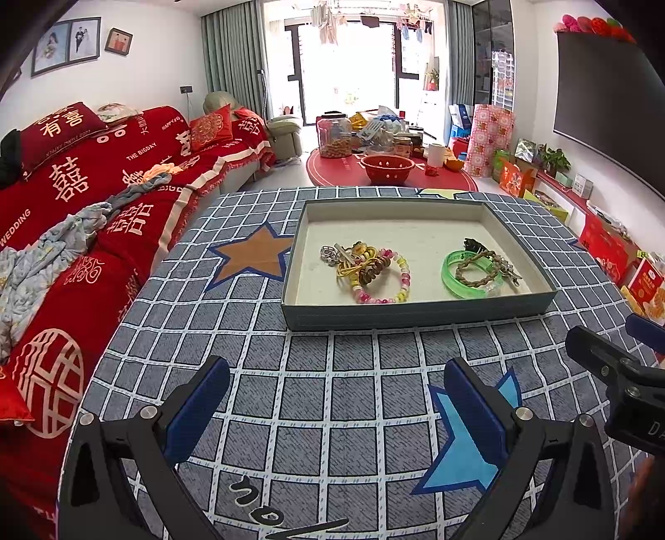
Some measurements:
1. Estimate depth: the orange star at x=251, y=259.
12.6 inches.
2. Estimate depth: the point at x=416, y=458.
5.6 inches.
3. Estimate depth: the point at x=451, y=333.
8.6 inches.
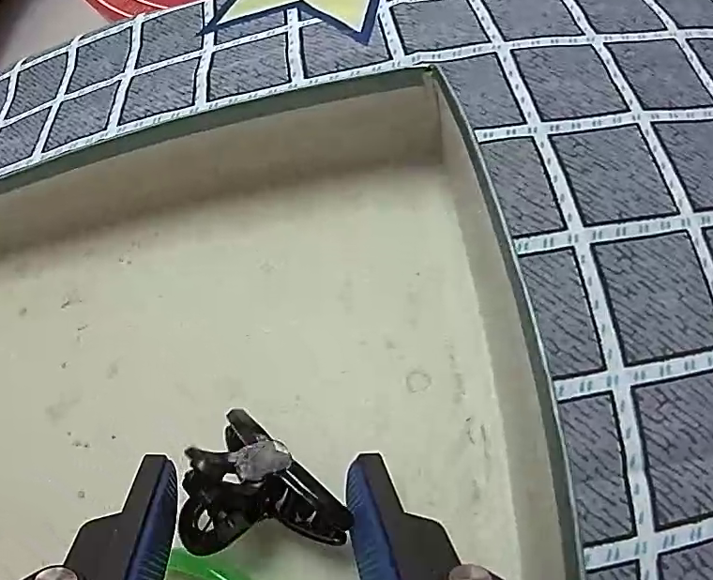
4. Estimate depth: the black hair clip at x=250, y=495.
4.6 inches.
5. Estimate depth: the point at x=690, y=516.
4.6 inches.
6. Estimate depth: the point at x=505, y=427.
5.3 inches.
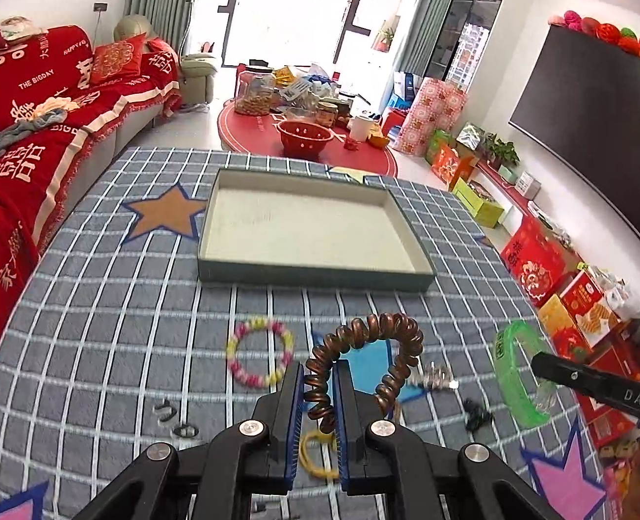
7. Estimate depth: the shallow tray at x=315, y=277.
13.1 inches.
8. Estimate depth: the point at x=332, y=214.
18.4 inches.
9. Estimate depth: the point at x=449, y=145.
91.8 inches.
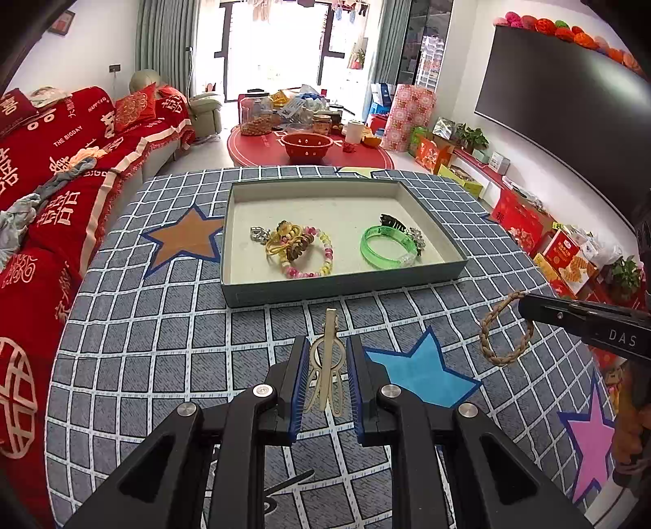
10. Estimate depth: the black clip at x=393, y=223.
13.4 inches.
11. Estimate depth: the grey-green tray at x=346, y=285.
10.0 inches.
12. Estimate depth: the point at x=255, y=71.
122.5 inches.
